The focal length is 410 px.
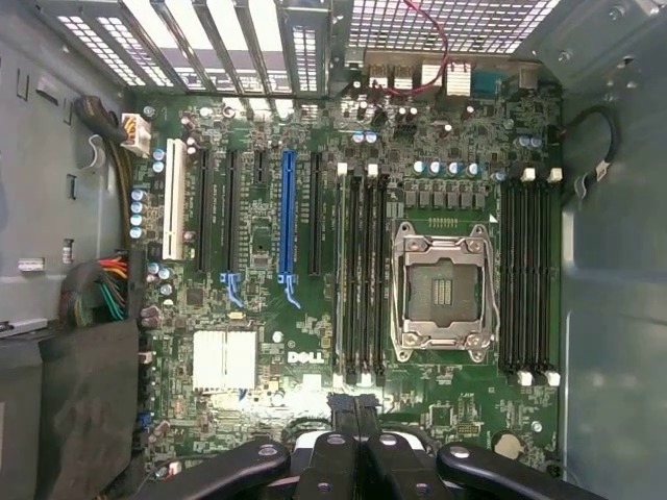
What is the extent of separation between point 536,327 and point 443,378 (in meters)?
0.08

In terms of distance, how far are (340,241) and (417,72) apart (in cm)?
13.7

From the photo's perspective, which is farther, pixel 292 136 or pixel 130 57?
pixel 292 136

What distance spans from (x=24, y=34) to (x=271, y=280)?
198 mm

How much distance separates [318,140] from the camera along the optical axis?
312mm

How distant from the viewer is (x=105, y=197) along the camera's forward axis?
284 mm

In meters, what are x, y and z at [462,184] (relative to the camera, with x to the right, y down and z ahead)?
(0.099, -0.053, 0.312)

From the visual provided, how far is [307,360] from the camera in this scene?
306 millimetres

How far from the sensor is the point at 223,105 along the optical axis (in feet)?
1.02

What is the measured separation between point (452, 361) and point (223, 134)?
0.24 metres

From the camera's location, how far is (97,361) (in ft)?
0.75

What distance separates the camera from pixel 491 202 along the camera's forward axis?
12.36 inches

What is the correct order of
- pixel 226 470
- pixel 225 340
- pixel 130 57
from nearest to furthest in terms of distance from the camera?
pixel 226 470 → pixel 130 57 → pixel 225 340

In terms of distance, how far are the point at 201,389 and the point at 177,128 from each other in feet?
0.64

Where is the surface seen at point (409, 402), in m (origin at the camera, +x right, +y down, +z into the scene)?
(0.057, 0.111, 0.308)

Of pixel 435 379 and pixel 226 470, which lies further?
pixel 435 379

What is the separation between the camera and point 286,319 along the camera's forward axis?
307 millimetres

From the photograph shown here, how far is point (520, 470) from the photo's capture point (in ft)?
0.28

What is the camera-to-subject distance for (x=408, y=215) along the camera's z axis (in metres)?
0.31

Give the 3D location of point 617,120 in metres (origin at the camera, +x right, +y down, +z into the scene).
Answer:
(0.182, -0.086, 0.260)

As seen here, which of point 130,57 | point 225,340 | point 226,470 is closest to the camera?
point 226,470

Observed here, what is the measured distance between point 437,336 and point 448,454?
0.22 metres
